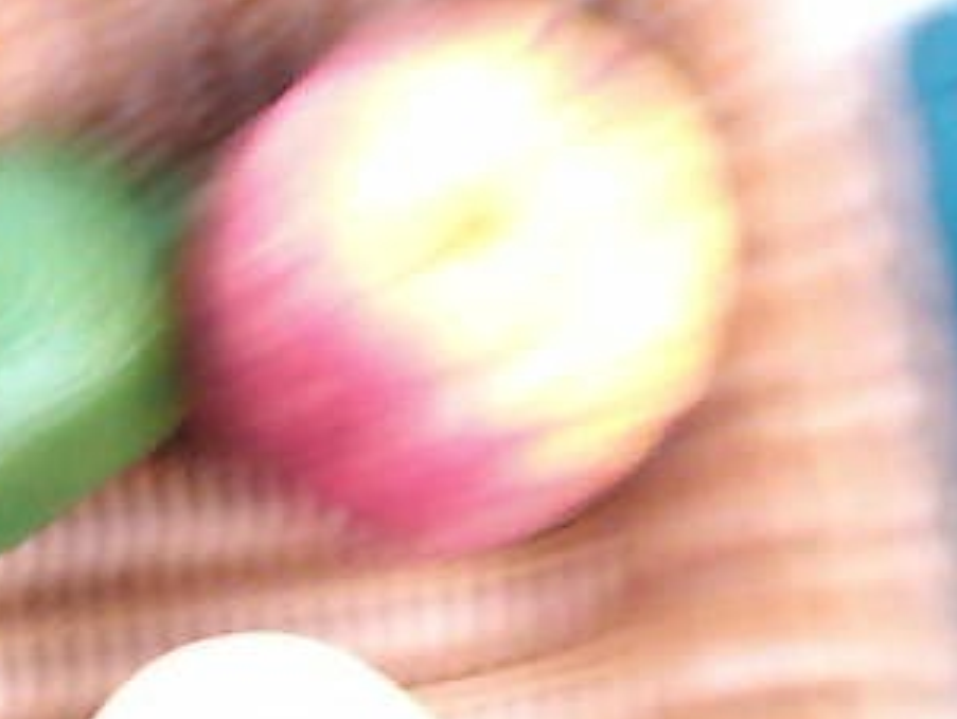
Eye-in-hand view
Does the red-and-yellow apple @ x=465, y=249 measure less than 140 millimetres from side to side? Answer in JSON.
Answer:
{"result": true}
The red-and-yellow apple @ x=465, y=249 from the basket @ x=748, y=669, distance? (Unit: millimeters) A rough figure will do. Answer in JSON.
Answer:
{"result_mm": 74}
